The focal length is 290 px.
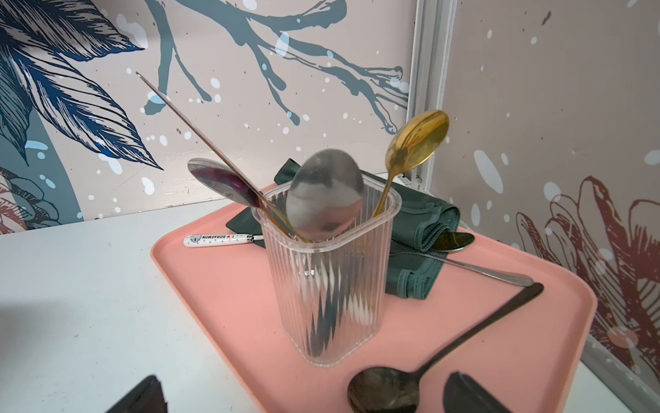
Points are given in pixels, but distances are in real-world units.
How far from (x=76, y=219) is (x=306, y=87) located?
44.4 centimetres

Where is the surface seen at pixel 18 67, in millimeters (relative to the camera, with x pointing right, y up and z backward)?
(-424, 176, -364)

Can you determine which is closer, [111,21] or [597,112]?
[597,112]

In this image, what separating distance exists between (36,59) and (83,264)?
0.896 feet

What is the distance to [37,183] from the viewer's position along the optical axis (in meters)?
0.425

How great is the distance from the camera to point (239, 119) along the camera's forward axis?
47.8cm

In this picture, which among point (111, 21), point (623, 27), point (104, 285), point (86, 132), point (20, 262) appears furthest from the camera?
point (86, 132)

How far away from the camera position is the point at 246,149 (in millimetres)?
500

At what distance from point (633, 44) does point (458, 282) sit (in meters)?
0.218

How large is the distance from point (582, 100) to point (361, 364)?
0.297 meters

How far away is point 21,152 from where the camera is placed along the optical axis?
1.325ft

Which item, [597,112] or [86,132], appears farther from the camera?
[86,132]

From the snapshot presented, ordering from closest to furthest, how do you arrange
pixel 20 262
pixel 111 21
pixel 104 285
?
pixel 104 285 → pixel 20 262 → pixel 111 21

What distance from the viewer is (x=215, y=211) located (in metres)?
0.394

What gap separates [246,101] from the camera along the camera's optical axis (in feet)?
1.542

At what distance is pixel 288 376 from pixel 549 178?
32.2 centimetres

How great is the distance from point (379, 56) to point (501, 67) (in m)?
0.194

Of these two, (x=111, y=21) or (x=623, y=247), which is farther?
(x=111, y=21)

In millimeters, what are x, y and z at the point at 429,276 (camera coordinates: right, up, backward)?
(94, -64, -288)

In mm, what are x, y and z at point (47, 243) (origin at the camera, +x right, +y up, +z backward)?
(-392, -48, -362)

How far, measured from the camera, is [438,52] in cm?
47.0

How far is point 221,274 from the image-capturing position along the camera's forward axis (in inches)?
11.92

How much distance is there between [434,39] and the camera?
0.469 metres
